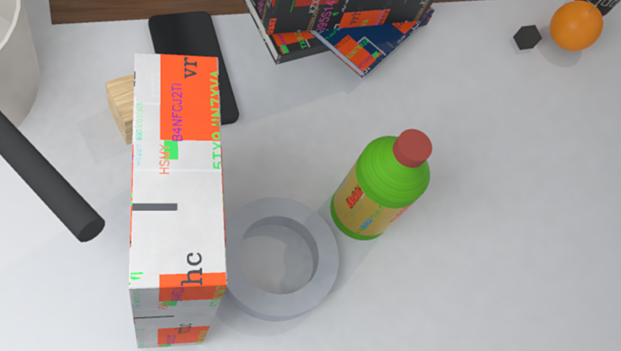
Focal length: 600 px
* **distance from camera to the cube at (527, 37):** 0.756 metres
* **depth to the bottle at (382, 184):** 0.513 metres
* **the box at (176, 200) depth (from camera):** 0.362 metres
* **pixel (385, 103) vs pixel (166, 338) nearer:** pixel (166, 338)
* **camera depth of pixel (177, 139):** 0.379 metres
